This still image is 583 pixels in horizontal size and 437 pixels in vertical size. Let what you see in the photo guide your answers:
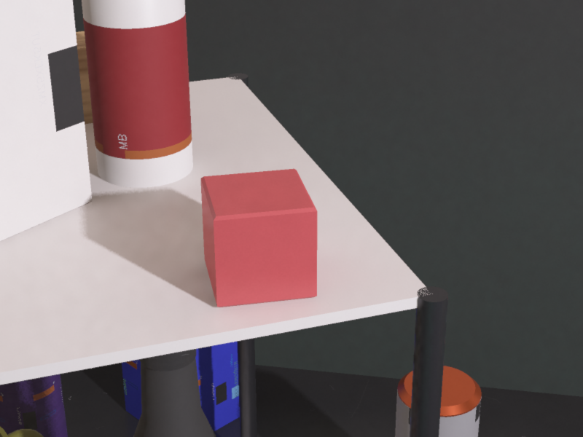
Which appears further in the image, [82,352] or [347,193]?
[347,193]

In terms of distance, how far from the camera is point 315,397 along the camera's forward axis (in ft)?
2.95

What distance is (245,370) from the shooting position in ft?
2.52

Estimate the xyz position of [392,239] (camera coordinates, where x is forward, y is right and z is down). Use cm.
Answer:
(122.5, 11.5, 2.4)

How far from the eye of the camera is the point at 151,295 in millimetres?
434

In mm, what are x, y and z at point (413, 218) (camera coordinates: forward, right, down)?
(1209, 137, 0)

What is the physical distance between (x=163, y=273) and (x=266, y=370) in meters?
0.50

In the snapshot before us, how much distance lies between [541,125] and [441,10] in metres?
0.16

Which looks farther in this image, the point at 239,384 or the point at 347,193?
the point at 347,193

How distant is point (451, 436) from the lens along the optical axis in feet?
2.20

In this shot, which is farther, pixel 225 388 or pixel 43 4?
pixel 225 388

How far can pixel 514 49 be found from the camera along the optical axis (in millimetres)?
1104

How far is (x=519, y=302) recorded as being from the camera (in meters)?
1.23

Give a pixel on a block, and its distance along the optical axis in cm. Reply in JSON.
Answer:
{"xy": [259, 237], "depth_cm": 41.3}

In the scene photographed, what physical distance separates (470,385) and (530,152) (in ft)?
1.70

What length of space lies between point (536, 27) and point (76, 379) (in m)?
0.57

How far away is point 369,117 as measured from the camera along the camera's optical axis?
45.87 inches

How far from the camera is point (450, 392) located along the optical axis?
26.67 inches
